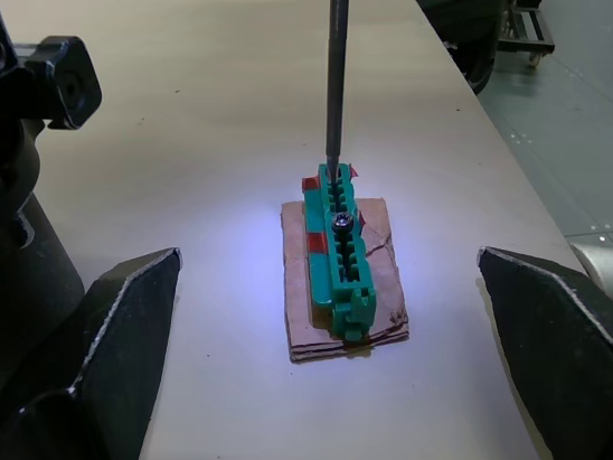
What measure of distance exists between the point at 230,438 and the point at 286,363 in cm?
1.9

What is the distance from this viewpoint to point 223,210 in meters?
0.126

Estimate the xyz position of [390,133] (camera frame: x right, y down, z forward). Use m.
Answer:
(0.029, -0.034, 0.155)

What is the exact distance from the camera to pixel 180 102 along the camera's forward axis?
0.173 m

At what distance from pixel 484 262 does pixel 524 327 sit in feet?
0.070

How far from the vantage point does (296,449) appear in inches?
3.18

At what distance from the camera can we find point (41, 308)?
0.275 feet

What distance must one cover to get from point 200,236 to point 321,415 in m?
0.058

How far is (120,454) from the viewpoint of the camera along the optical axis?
6.5cm

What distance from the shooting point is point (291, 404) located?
8.7 cm

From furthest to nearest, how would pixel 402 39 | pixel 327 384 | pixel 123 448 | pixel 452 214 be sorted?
pixel 402 39 → pixel 452 214 → pixel 327 384 → pixel 123 448

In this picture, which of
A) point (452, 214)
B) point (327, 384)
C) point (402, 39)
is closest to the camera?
point (327, 384)

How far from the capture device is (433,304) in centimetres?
10.3

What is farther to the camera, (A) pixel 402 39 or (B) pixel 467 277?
(A) pixel 402 39

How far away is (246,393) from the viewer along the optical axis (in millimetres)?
88

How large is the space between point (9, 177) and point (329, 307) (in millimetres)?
62

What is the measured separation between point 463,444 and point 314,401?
0.029m

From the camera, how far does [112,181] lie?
0.136 m

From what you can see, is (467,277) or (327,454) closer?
(327,454)

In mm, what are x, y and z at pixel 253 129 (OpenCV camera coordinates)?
(-19, -36, 157)

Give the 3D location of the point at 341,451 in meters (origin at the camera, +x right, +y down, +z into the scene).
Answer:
(0.006, 0.041, 0.080)

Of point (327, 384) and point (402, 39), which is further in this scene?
point (402, 39)
